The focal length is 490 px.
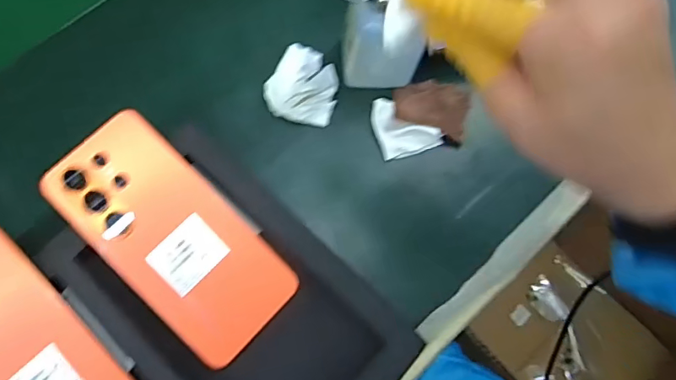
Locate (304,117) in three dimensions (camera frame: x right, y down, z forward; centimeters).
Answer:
(-2.7, -5.7, 37.4)

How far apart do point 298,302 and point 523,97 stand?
191 millimetres

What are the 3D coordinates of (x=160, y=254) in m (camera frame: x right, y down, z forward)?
(-0.114, 0.041, 0.304)

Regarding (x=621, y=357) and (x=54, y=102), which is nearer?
(x=54, y=102)

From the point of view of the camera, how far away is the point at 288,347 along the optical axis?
12.32 inches

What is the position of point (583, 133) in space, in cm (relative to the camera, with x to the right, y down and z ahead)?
(9.4, -2.2, 19.9)

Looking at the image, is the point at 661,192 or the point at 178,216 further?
the point at 178,216

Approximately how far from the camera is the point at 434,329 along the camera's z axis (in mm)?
352

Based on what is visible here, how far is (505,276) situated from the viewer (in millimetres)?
357

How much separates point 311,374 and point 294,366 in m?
0.01

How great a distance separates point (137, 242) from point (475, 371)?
33.8 cm

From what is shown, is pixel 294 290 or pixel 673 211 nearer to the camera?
pixel 673 211

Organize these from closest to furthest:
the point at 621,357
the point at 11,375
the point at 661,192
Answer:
the point at 661,192, the point at 11,375, the point at 621,357

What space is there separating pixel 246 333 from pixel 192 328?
0.03m

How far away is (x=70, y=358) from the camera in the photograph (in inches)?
11.29

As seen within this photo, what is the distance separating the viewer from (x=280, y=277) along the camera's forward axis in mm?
324

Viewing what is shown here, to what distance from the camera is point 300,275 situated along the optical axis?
32.6 cm

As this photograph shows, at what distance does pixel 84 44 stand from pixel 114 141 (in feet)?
0.46

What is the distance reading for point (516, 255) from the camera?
1.188 ft

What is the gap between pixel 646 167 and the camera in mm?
209

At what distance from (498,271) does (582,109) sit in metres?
0.19

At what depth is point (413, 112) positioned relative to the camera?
1.245ft

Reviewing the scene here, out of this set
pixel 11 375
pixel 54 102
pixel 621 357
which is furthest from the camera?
pixel 621 357
